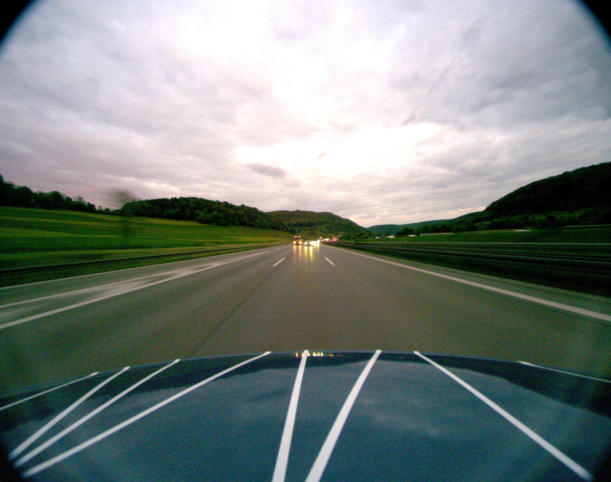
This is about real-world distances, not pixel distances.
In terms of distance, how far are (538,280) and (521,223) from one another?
100m

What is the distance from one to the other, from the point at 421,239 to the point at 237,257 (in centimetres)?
4729

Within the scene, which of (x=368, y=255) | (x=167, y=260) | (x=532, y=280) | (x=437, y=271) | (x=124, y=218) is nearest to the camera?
(x=532, y=280)

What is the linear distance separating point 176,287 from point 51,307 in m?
3.11

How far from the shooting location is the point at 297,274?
35.0 ft

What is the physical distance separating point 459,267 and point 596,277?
509 cm

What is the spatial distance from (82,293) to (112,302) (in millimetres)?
2772

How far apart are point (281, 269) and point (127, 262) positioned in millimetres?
11648

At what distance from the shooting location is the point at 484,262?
824 centimetres

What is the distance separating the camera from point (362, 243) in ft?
90.2

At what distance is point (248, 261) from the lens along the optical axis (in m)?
17.3

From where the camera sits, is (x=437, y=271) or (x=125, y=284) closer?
(x=125, y=284)

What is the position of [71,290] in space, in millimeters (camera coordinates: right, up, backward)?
(-9163, -1843, -8343)

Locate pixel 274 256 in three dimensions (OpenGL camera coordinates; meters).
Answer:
(-3.42, -1.36, -22.41)

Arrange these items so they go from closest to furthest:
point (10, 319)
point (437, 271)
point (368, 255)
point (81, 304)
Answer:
point (10, 319), point (81, 304), point (437, 271), point (368, 255)

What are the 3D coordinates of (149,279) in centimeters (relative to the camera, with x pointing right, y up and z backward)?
(-747, -172, -1016)

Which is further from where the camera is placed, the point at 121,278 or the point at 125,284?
the point at 121,278

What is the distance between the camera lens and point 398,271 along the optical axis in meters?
10.9

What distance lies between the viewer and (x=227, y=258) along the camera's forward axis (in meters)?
21.5

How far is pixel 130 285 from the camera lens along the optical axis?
8.78 meters

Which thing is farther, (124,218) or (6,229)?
(6,229)

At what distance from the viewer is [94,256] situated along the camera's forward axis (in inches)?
679

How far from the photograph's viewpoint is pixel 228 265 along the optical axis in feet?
49.4
